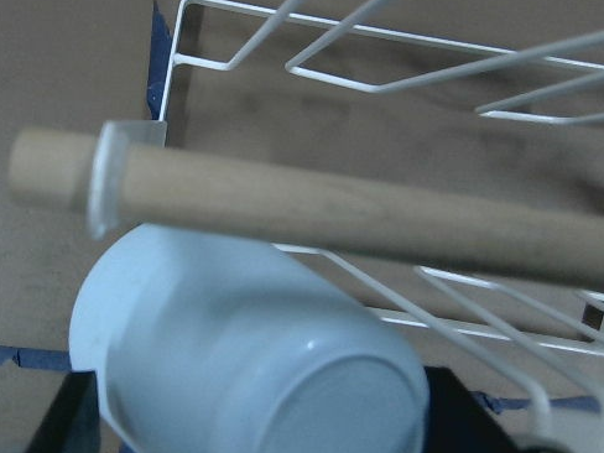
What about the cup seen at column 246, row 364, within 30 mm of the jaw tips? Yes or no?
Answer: No
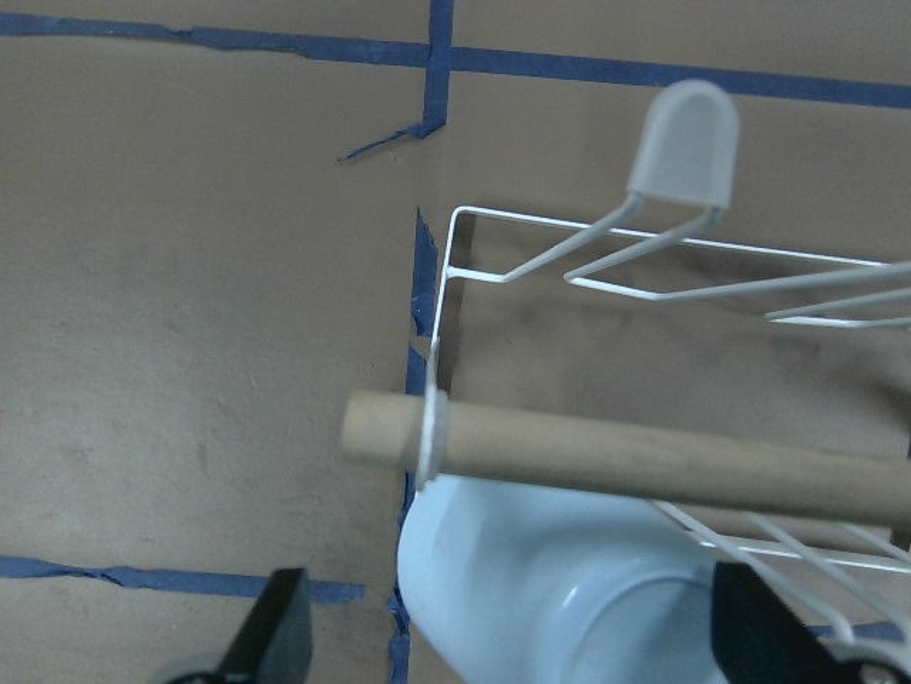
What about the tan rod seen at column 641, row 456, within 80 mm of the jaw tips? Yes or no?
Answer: Yes
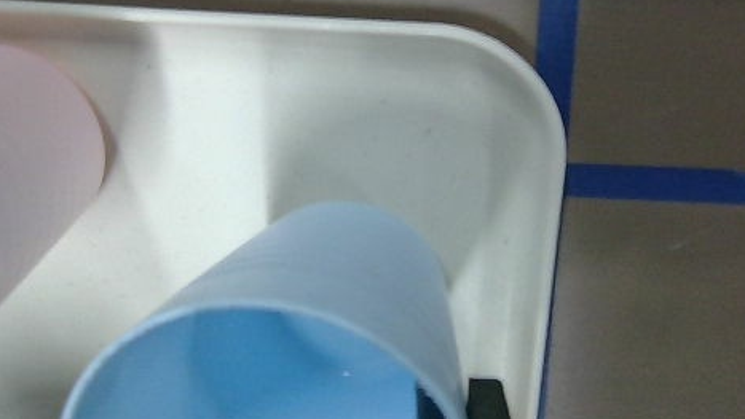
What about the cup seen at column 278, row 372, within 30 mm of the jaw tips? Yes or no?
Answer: No
